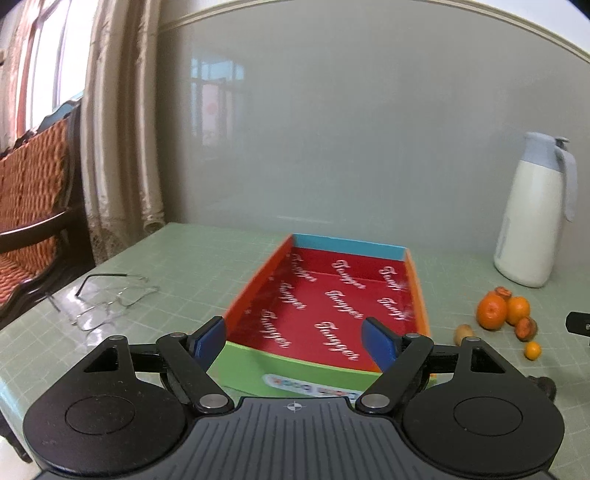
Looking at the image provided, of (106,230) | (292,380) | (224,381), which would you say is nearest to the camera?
(292,380)

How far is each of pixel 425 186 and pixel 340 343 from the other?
1.201 feet

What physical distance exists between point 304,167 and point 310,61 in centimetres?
22.4

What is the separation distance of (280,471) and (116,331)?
0.300 meters

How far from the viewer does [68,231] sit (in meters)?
0.557

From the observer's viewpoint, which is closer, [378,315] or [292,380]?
[292,380]

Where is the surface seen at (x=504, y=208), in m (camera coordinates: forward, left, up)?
(0.432, -0.422, 0.094)

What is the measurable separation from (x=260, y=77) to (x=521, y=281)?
632mm

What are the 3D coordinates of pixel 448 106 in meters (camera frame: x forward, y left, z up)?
(0.402, -0.289, 0.279)

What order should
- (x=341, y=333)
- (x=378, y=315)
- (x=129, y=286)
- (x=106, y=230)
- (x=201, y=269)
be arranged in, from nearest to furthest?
1. (x=341, y=333)
2. (x=378, y=315)
3. (x=129, y=286)
4. (x=201, y=269)
5. (x=106, y=230)

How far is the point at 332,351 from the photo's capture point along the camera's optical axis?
0.256m

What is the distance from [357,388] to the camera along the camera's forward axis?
0.553 ft

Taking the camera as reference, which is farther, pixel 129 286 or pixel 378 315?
pixel 129 286

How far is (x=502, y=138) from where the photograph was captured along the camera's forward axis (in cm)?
38.6

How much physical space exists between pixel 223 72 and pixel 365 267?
507mm

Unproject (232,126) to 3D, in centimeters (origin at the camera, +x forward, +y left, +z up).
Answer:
(54.3, 13.5, 28.0)

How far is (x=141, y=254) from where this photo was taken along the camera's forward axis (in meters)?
0.451

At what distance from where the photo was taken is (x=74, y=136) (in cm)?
52.4

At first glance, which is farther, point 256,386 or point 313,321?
point 313,321

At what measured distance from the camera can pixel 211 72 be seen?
0.505 metres

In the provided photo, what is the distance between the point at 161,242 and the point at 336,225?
1.163ft

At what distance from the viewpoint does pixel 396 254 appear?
359 mm

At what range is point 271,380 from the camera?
187mm
